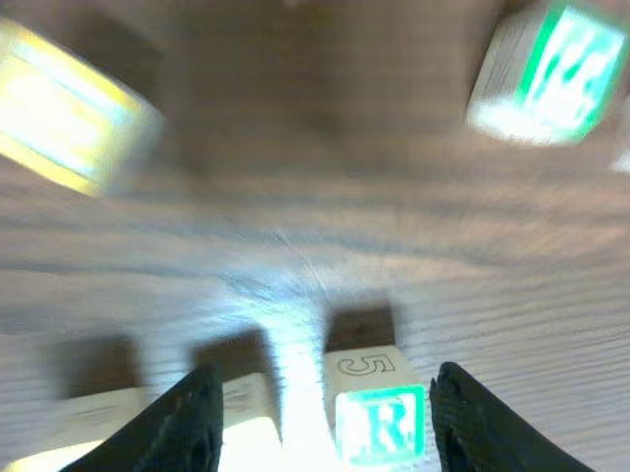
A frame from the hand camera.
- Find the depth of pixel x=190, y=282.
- That's 5.9 in.
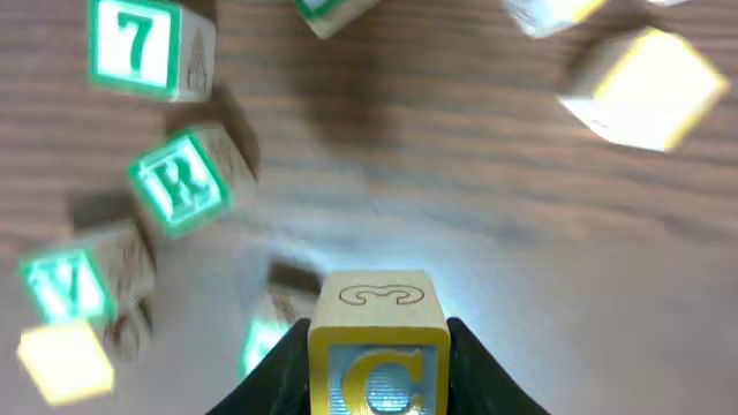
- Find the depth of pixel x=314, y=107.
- That's 6.2 in.
